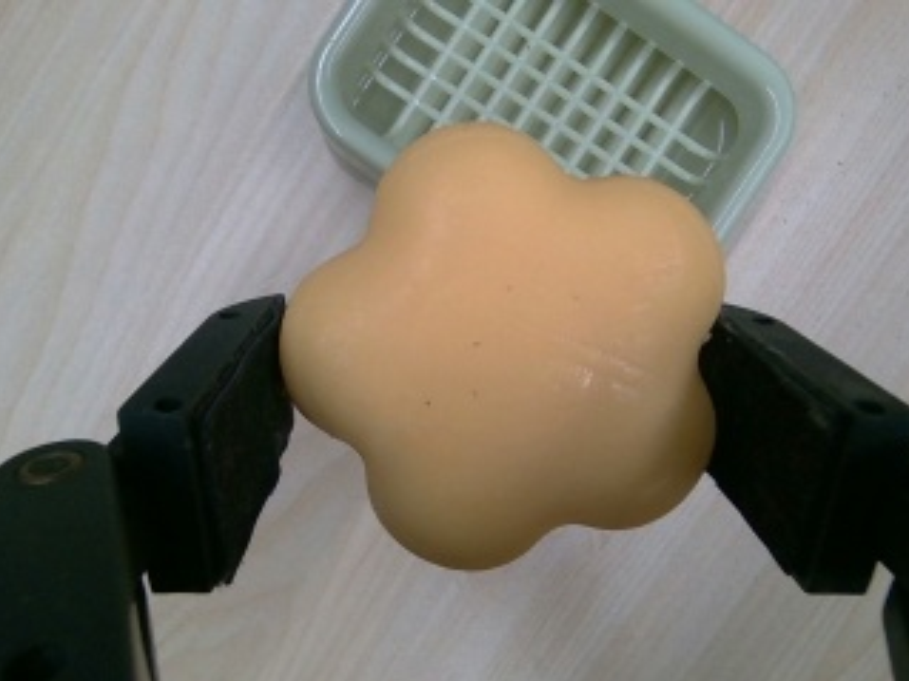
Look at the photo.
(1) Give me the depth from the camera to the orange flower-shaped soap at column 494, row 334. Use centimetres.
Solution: ~7.4 centimetres
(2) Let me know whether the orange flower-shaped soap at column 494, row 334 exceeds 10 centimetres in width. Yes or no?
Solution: no
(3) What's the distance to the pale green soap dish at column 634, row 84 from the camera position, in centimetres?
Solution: ~18.7 centimetres
